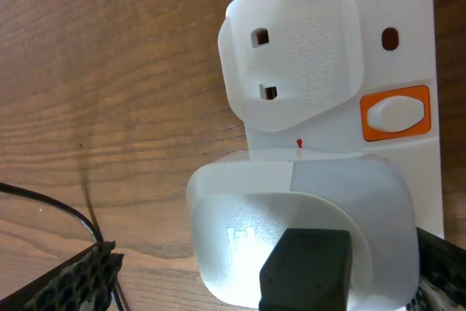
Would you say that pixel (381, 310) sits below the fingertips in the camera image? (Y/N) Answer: Y.
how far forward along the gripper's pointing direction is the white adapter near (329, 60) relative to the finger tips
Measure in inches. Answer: 0.9 inches in the pointing direction.
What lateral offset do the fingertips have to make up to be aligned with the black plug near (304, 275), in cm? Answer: Looks like 1.2 centimeters to the right.
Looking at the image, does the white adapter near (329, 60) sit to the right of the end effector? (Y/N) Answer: Y.
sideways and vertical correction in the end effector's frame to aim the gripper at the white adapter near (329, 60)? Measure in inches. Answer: It's 1.1 inches to the right and 2.4 inches up.
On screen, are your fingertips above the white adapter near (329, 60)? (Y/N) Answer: N.
